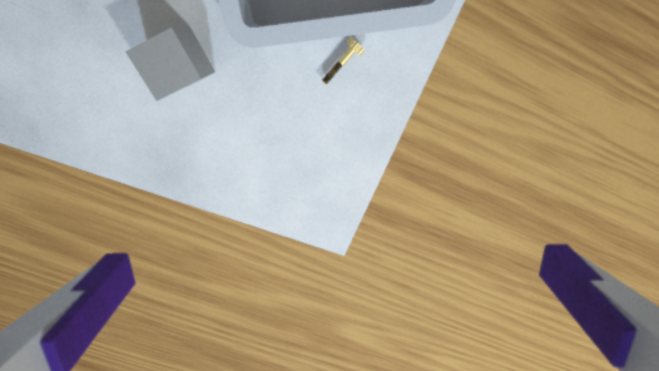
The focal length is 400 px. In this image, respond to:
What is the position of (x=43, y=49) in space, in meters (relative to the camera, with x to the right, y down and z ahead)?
(-0.141, -0.067, 0.196)

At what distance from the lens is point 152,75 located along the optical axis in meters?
0.178

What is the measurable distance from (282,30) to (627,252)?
24.6cm

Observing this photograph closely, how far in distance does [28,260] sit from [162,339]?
0.316 ft

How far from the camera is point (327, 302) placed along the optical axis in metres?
0.262

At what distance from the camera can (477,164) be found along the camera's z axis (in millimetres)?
223

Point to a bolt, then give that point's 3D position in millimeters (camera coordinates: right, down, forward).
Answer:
(343, 59), at (7, -61, 191)

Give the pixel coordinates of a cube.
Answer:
(171,62)

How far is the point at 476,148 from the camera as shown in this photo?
21.9cm

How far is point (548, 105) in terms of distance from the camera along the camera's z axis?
0.209 metres

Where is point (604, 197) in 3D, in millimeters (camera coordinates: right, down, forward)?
(162, 7, 230)

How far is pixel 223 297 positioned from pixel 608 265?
0.812 feet

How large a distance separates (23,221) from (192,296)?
0.108 meters

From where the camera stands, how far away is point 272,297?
0.853 ft

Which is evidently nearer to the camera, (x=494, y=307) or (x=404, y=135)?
(x=404, y=135)

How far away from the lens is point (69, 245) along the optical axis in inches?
9.61

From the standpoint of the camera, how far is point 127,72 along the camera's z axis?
20.0 cm
